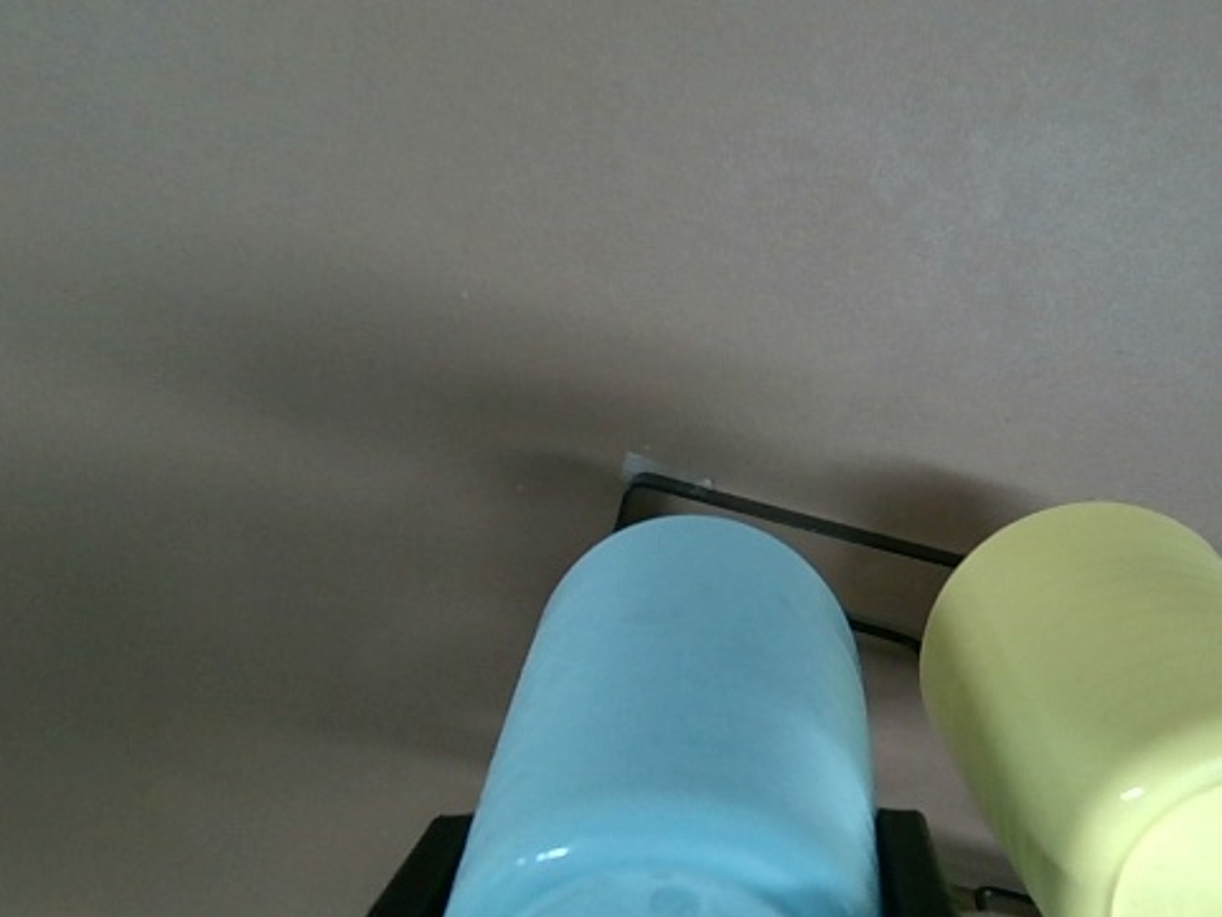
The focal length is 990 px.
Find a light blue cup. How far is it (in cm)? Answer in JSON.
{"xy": [664, 915], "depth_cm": 12.5}
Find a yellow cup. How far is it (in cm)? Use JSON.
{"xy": [1187, 801], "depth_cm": 14.4}
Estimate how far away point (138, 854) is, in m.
0.319
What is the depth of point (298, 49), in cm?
26.9
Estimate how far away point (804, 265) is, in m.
0.282
